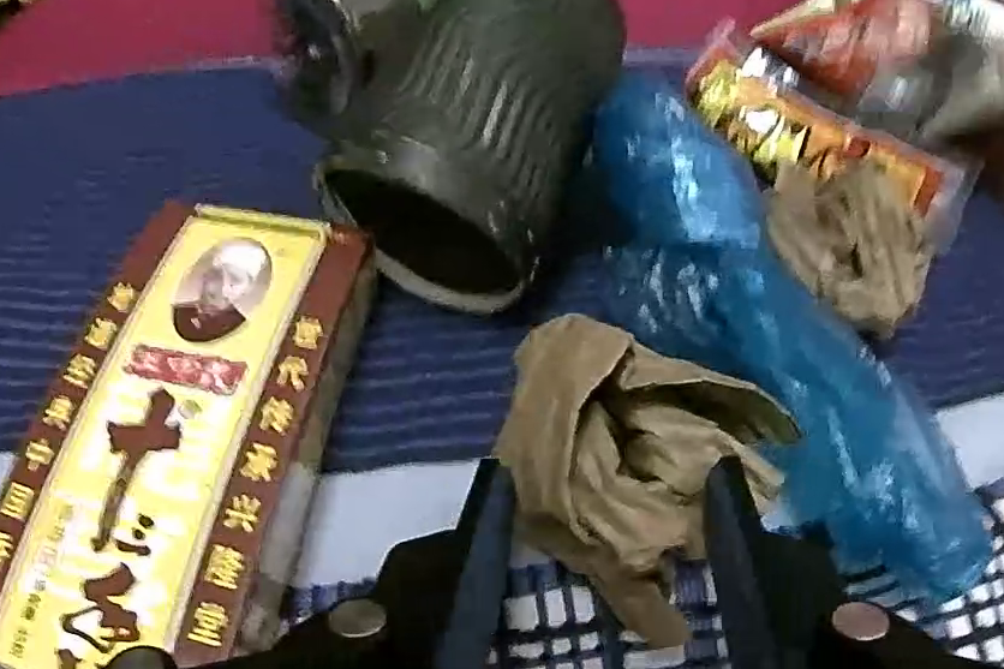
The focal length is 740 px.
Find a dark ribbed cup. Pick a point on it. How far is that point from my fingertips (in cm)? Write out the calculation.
Where the fingertips would meet: at (605, 495), depth ~ 13.1 cm
Dark ribbed cup: at (456, 150), depth ~ 14.1 cm
Ahead = object depth - fingertip depth = 14.1 - 13.1 = 1.0 cm
Right of the fingertips ~ -2.9 cm
Down from the fingertips ~ -6.4 cm
Total distance = sqrt(ahead**2 + right**2 + down**2) = sqrt(1.0**2 + (-2.9)**2 + (-6.4)**2) = 7.1 cm
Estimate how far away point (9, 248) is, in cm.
16.7
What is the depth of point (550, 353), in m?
0.123
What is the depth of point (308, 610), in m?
0.126
